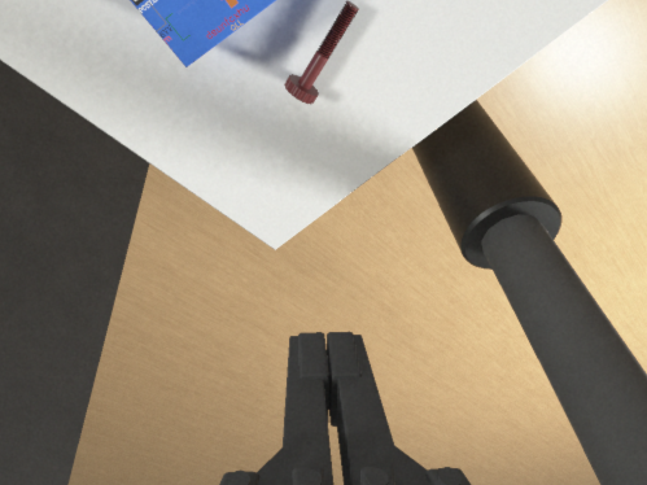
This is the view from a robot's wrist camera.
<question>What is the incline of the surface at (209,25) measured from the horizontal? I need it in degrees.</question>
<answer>Approximately 0 deg.</answer>
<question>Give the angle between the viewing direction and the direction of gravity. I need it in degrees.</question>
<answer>Approximately 44 deg.</answer>
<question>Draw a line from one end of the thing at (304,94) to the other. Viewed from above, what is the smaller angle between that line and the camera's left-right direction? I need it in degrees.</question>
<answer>Approximately 57 deg.</answer>
